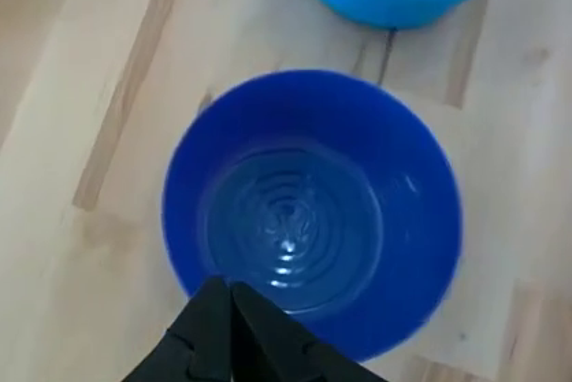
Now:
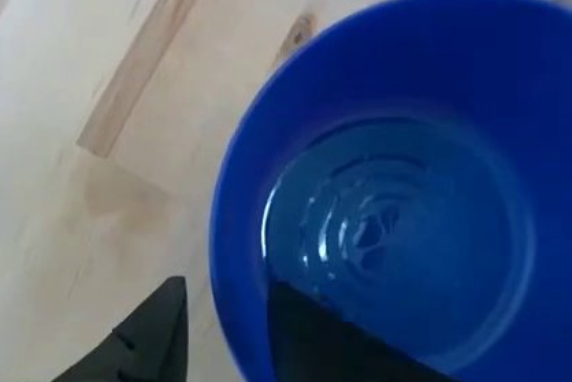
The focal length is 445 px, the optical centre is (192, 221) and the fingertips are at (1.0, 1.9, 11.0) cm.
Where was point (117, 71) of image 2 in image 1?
[92, 150]
